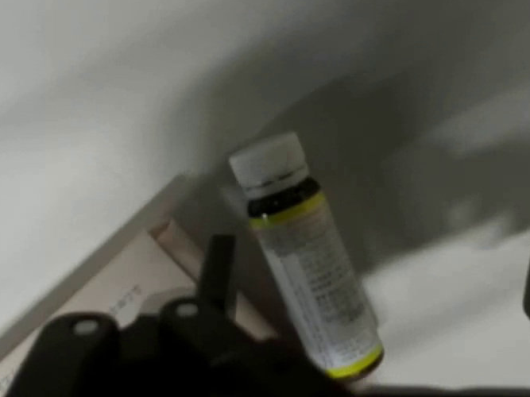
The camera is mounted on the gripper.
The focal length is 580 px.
Distance of the light-brown wooden tray from the lens?
approx. 20.0 cm
Please report the distance between the lens and the white cap.
approx. 16.5 cm
Any idea how wide the white cap is?
approx. 2.1 cm
